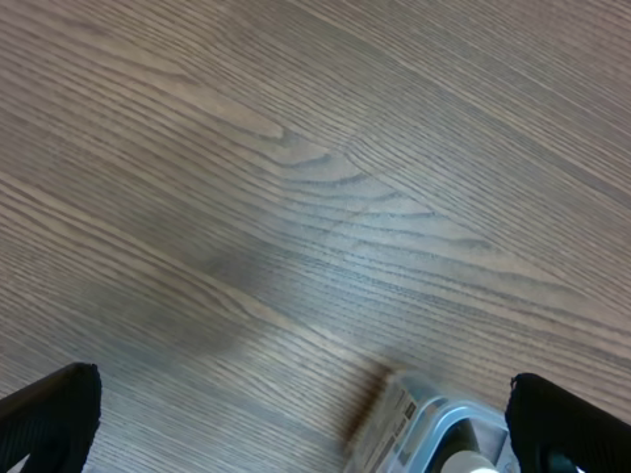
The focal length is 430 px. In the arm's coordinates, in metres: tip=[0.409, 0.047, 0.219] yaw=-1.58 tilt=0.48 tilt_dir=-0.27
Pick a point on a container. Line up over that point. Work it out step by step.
Container: pixel (406, 407)
Where the gripper would land: (260, 285)
Error right in the image ≈ 0.101 m
Error up in the image ≈ -0.082 m
Image right, in the arm's axes = (cos(yaw), sin(yaw)) = (cos(-1.58), sin(-1.58)) = (-0.009, -1.000)
Image up, in the arm's axes = (-sin(yaw), cos(yaw)) = (1.000, -0.009)
Move = error right × image right + error up × image up = 0.101 × (-0.009, -1.000) + (-0.082) × (1.000, -0.009) = (-0.083, -0.100) m
Target = tip + move = (0.409, 0.047) + (-0.083, -0.100) = (0.326, -0.053) m
Length of the move = √((-0.083)² + (-0.100)²) = 0.130 m
Already lined up (within 0.02 m)? 0.130 ≥ 0.02, so no
